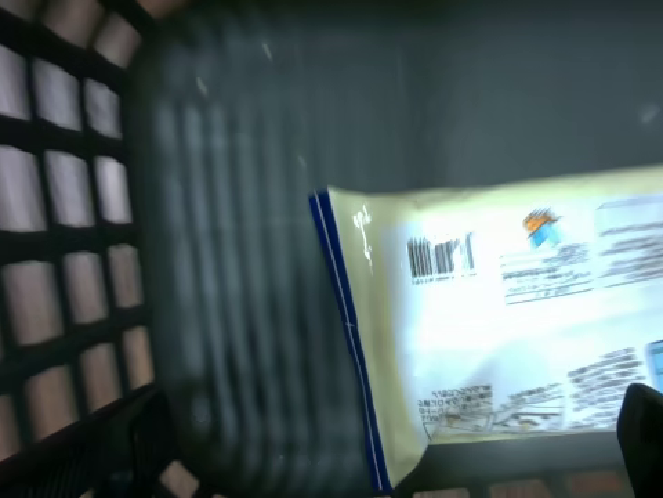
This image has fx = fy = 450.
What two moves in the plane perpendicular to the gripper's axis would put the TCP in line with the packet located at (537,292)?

Right 2.6in and down 1.4in

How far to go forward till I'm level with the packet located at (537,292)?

~4.2in

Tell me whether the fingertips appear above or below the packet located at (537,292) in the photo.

Below

